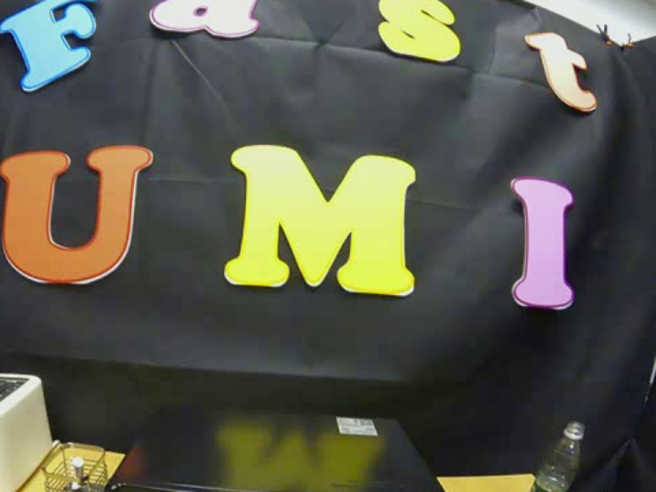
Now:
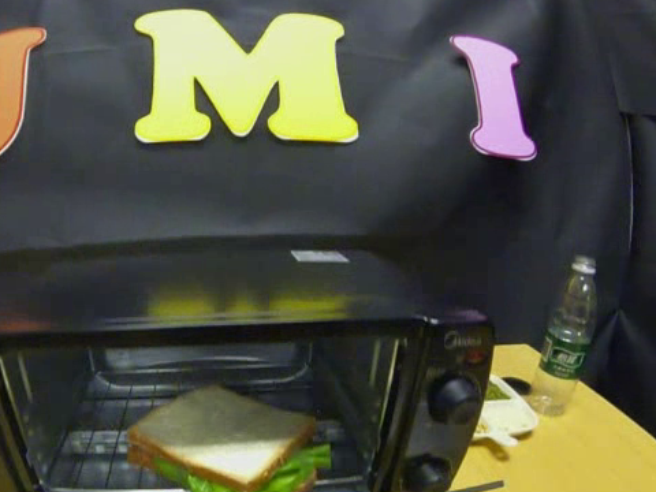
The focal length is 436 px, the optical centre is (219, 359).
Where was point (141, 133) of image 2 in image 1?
[230, 275]
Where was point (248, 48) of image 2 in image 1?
[328, 194]
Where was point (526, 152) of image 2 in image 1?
[563, 301]
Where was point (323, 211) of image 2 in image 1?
[374, 359]
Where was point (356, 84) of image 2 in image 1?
[419, 233]
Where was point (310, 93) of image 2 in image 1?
[377, 246]
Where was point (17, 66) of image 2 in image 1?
[126, 187]
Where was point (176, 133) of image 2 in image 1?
[259, 278]
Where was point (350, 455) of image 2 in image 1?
out of view
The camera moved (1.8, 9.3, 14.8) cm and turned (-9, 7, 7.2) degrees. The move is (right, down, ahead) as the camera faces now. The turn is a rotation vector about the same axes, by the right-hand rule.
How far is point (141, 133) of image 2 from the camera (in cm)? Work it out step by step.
Same point in image 1: (230, 275)
Lens distortion: too large to triangulate
Estimated depth ~ 52.6 cm
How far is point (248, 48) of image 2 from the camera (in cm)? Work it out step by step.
Same point in image 1: (328, 194)
Lens distortion: too large to triangulate
Estimated depth ~ 49.7 cm
